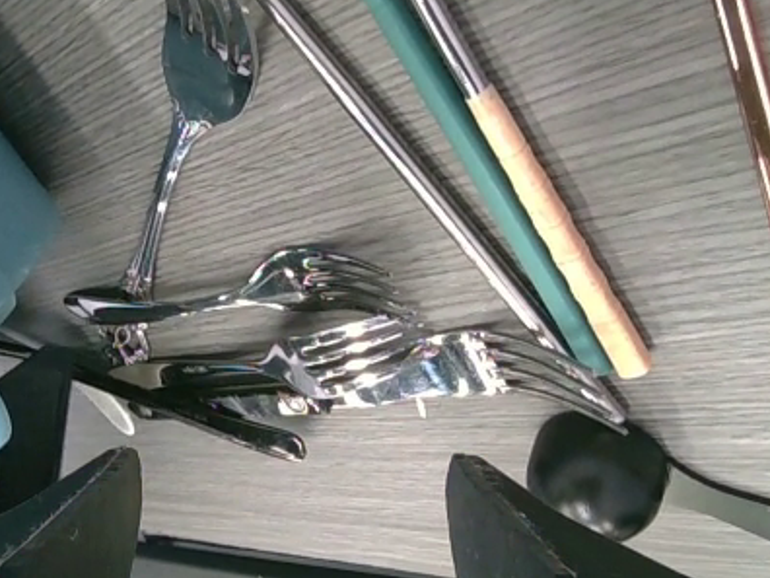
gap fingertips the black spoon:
10.0 centimetres
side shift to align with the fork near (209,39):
2.1 centimetres to the left
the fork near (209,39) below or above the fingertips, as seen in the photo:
above
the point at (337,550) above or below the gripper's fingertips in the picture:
below
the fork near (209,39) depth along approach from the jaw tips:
9.8 centimetres
